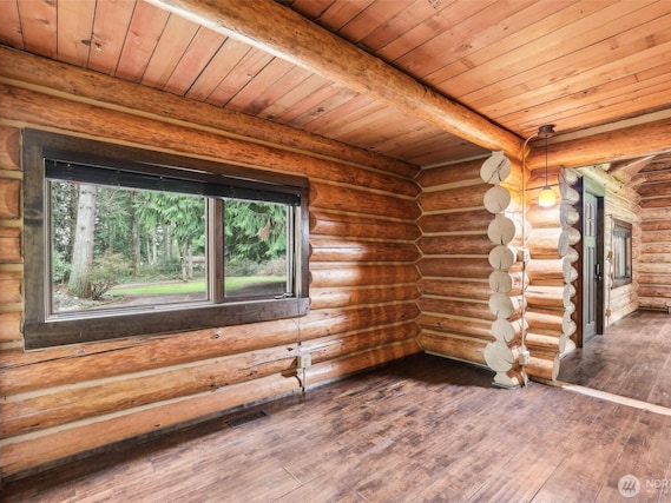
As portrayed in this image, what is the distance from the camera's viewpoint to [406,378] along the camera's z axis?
3842mm

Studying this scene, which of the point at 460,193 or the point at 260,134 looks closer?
the point at 260,134

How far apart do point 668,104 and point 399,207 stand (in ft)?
9.01

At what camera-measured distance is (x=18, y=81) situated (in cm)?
226

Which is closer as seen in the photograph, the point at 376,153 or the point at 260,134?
the point at 260,134

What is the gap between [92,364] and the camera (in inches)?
98.1

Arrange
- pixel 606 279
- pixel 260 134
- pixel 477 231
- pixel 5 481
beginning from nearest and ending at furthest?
1. pixel 5 481
2. pixel 260 134
3. pixel 477 231
4. pixel 606 279

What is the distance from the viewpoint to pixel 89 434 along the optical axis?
248cm

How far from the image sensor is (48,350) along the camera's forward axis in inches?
93.1

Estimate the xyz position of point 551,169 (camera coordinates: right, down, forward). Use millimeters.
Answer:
(2427, -928, 3743)

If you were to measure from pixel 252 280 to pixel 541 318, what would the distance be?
10.6 feet

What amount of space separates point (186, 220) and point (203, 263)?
0.40 metres

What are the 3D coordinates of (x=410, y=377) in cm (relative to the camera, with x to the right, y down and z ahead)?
(87, 144, 387)

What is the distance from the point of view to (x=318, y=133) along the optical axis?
3637mm

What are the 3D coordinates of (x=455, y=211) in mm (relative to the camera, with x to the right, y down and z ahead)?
(1572, -524, 4392)

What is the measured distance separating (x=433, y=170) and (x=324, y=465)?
3721 mm

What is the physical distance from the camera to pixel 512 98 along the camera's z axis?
2816mm

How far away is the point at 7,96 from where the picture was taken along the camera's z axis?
7.26 ft

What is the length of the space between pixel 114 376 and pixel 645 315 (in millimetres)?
10008

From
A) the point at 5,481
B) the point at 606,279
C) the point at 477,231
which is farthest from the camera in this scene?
the point at 606,279

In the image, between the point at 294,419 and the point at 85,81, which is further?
the point at 294,419

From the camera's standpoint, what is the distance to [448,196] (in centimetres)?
444

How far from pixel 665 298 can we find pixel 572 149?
23.7 feet
